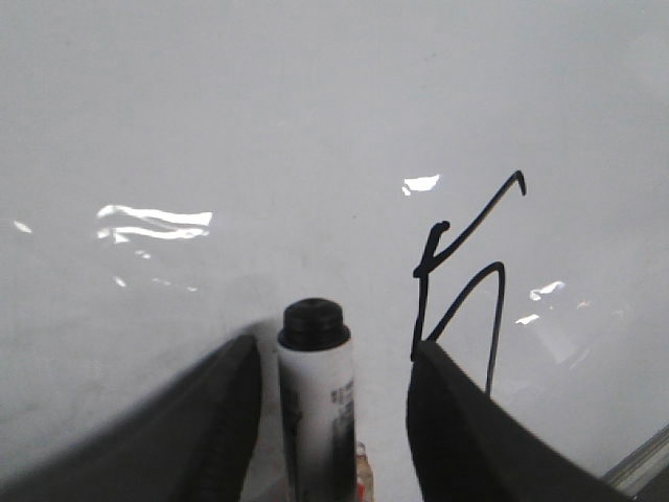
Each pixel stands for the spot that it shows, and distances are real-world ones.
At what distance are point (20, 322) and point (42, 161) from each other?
0.031 metres

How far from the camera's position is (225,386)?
0.292 feet

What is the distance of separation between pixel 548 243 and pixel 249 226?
12.0 cm

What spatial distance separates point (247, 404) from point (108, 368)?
3.3 centimetres

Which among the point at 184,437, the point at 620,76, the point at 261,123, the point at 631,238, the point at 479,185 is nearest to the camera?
the point at 184,437

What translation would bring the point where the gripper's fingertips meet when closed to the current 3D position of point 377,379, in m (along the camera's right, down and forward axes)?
(0.013, 0.011, 0.036)

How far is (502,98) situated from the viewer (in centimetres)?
16.4

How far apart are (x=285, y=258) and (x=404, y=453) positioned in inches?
3.12

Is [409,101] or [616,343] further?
[616,343]

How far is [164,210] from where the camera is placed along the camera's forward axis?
111 millimetres

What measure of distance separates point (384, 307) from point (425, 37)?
0.077 metres

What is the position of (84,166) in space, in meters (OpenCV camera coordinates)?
(-0.049, -0.012, 0.101)

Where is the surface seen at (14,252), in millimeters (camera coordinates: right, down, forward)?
(-60, 4, 97)

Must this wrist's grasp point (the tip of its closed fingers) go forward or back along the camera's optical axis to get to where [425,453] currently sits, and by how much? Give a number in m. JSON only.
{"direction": "back", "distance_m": 0.018}

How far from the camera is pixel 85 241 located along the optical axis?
0.103 meters

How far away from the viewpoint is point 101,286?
106 millimetres

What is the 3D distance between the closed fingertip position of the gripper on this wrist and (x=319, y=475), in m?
0.020

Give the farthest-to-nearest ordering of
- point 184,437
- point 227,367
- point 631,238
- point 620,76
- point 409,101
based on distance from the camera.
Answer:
1. point 631,238
2. point 620,76
3. point 409,101
4. point 227,367
5. point 184,437

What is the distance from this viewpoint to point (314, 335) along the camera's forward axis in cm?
10.7

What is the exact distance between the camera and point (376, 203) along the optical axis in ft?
0.468

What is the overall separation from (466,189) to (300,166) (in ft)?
0.199

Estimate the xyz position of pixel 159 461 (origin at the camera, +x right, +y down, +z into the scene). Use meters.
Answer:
(-0.023, 0.030, 0.068)

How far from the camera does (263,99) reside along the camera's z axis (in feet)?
0.391

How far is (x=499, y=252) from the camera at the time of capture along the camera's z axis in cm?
17.6

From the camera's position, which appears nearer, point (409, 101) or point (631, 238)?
point (409, 101)

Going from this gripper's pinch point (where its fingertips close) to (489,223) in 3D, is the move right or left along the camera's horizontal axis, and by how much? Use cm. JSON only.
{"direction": "right", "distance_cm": 5.1}

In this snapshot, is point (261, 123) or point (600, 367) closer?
point (261, 123)
